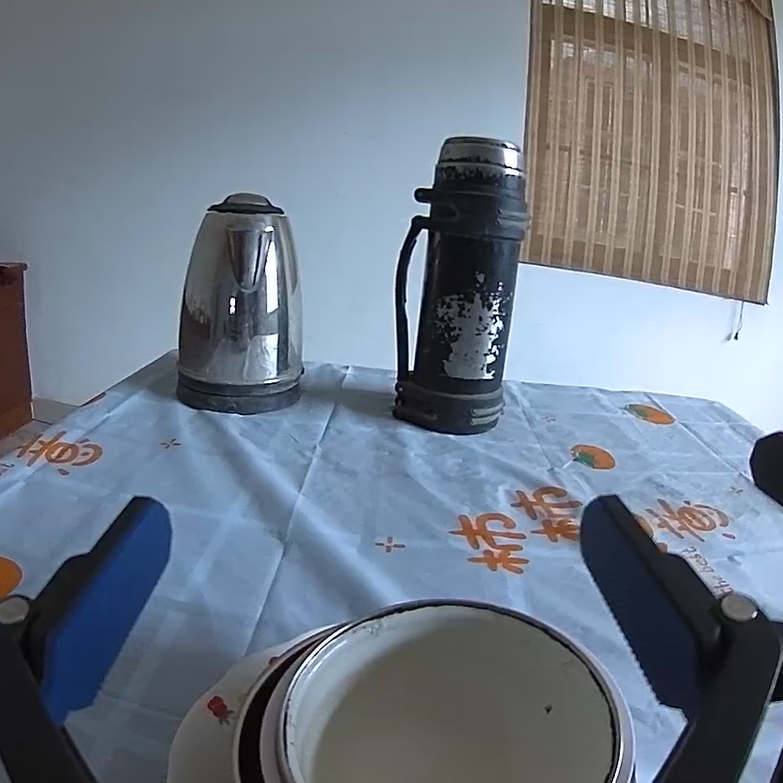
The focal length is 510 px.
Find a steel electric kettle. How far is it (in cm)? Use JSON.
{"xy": [242, 303], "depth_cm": 56.2}
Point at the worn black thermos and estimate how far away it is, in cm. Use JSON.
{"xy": [463, 290], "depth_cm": 53.5}
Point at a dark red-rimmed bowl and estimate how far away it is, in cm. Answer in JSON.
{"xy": [254, 747], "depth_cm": 11.4}
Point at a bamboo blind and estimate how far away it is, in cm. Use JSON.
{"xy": [647, 110], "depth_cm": 160.7}
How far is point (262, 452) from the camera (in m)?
0.480
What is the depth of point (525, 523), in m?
0.394
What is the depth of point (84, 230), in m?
1.906
